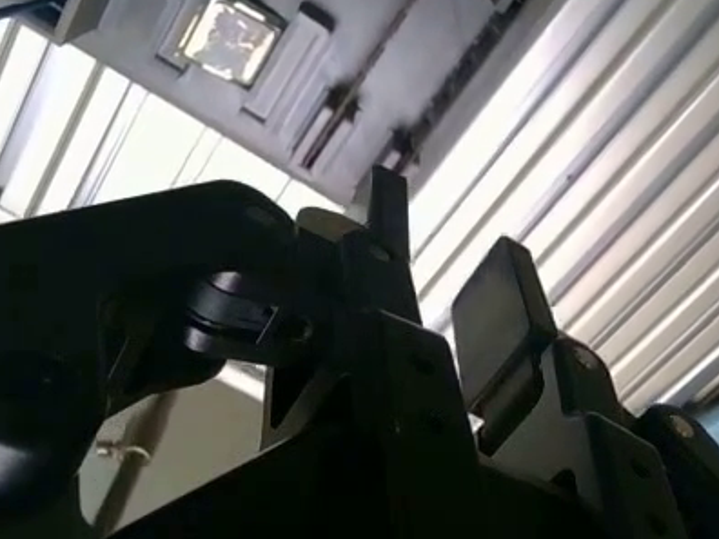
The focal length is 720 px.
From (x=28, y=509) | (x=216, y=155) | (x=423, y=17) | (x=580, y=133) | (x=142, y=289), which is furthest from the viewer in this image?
(x=216, y=155)

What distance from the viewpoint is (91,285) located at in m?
0.084

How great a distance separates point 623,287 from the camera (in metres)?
0.382

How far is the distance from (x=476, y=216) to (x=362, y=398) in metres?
0.293

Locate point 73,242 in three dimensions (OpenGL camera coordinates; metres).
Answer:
(-0.034, 0.003, -0.089)

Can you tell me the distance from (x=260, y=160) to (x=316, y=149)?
4.8 centimetres

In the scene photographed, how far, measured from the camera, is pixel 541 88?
33.2 cm

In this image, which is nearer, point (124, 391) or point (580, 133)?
point (124, 391)

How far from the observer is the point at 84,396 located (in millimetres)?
71

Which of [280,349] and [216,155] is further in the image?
[216,155]

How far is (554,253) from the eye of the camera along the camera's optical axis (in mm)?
375

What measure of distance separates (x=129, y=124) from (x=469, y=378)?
0.909 ft

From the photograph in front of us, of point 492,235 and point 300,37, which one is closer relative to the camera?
point 300,37

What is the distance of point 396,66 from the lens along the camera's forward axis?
0.323 metres

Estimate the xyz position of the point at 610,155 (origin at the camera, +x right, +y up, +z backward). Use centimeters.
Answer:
(12.4, 5.6, -34.5)

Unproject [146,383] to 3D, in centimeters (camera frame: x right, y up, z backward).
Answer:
(-2.8, -1.5, -9.6)

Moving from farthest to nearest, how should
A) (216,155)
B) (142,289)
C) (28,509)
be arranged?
(216,155)
(142,289)
(28,509)

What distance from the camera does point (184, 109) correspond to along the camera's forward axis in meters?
0.344

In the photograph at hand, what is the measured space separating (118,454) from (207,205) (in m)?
0.512

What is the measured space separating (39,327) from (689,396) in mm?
415

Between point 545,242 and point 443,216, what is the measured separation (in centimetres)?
5.6

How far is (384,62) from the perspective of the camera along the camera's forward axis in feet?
1.061

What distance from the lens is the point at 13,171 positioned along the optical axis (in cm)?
37.7
